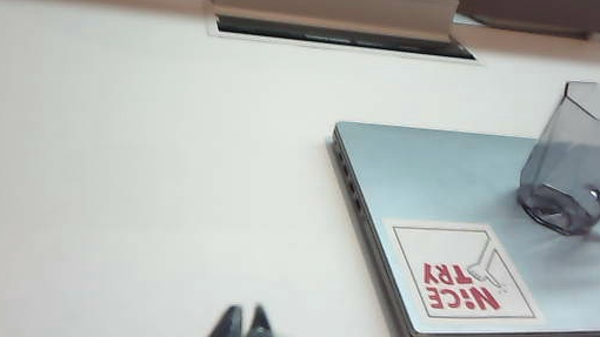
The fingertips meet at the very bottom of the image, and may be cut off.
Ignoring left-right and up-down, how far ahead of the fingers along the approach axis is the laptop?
8.1 in
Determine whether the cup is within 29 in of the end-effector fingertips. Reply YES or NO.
YES
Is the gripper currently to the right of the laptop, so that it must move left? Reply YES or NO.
NO
